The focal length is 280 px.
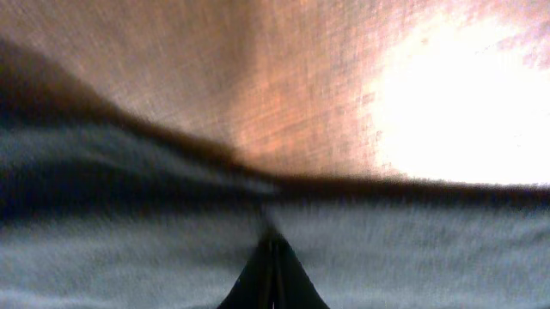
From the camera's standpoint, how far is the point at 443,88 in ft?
0.203

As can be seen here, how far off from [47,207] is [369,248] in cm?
10.6

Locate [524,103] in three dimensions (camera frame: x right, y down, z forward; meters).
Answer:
(0.057, -0.011, 0.063)

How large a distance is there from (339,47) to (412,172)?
41 mm

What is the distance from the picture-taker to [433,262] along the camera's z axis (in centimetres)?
9.7

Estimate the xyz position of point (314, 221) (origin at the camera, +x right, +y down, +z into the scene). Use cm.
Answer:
(1.3, 2.1, 8.8)

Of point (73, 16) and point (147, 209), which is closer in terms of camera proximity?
point (73, 16)

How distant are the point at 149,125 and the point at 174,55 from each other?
0.021 meters

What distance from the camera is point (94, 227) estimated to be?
3.68 inches

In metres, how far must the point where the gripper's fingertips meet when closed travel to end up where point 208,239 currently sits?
0.022

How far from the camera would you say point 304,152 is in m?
0.073

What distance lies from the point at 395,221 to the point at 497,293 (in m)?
0.061

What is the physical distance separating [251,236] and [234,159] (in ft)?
0.103

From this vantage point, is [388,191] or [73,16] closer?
[73,16]

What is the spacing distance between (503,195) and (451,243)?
0.074 feet

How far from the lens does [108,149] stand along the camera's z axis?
7.6 cm

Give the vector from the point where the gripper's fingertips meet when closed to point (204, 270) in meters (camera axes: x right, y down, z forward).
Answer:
(-0.025, 0.010, 0.010)

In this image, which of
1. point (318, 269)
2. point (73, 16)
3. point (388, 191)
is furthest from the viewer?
point (318, 269)

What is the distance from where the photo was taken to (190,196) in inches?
3.31

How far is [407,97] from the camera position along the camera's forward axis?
0.208 ft

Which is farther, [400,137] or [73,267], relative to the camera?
[73,267]

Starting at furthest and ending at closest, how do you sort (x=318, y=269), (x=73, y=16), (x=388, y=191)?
1. (x=318, y=269)
2. (x=388, y=191)
3. (x=73, y=16)

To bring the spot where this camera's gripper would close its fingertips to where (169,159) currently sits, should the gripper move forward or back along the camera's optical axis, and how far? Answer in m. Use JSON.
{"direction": "back", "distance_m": 0.018}

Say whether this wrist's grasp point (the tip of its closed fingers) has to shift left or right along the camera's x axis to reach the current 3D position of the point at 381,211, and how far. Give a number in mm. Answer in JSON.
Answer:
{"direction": "right", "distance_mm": 33}

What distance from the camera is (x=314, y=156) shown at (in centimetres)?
7.4

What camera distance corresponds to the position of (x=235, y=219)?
0.089m

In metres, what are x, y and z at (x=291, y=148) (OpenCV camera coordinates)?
(0.005, -0.001, 0.073)
